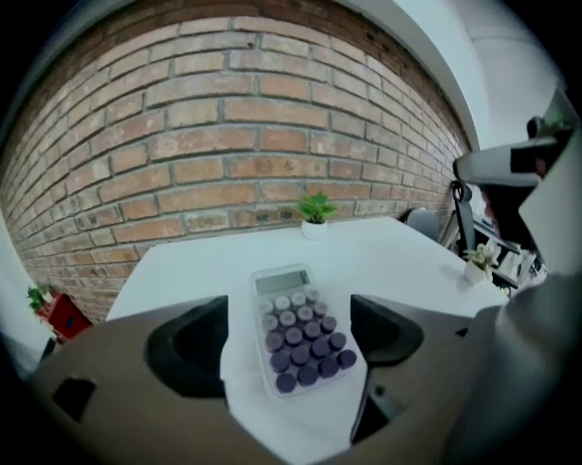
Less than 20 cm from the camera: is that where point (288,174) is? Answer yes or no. No.
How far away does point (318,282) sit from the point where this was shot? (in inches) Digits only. 8.6
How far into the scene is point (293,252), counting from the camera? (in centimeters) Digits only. 28.2
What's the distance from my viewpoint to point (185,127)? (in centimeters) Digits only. 18.9
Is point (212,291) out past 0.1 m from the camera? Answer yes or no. Yes.
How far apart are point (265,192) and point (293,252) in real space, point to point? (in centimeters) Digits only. 15.2
